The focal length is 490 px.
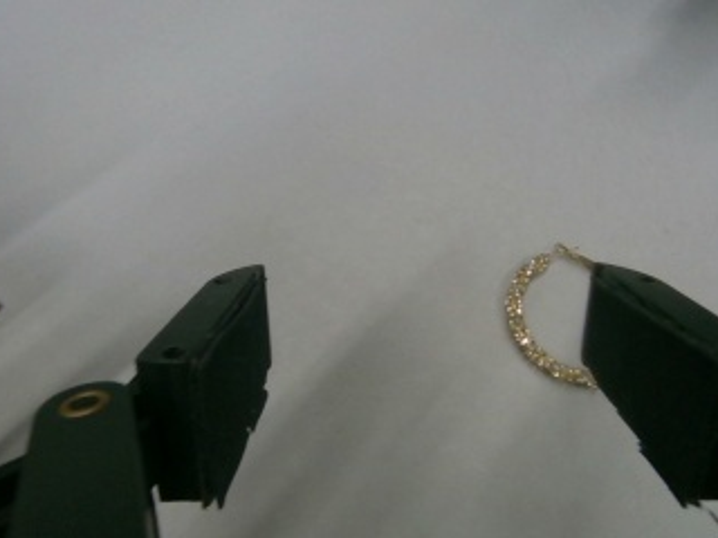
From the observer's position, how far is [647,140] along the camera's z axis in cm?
18.2

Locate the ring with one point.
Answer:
[535, 323]

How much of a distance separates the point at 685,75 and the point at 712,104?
18 mm

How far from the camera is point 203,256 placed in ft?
0.51

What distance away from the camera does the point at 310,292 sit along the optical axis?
15.0 centimetres

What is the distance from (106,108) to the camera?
0.18m

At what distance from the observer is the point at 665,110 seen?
0.621ft

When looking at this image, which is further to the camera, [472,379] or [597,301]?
[472,379]

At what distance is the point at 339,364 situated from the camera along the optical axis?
0.14 meters

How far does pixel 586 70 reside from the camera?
0.653ft

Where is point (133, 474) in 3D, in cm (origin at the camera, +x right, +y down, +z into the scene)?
(-2.4, 2.2, 5.3)

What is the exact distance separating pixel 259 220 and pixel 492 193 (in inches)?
3.17

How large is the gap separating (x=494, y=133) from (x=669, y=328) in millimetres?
124

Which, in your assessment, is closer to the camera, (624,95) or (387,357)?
(387,357)

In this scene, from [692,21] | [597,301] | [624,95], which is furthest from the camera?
[692,21]

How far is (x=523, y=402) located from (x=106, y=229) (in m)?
0.14

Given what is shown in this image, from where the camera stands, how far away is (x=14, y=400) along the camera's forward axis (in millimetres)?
134

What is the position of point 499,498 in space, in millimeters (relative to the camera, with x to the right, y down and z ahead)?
(36, 60, 124)
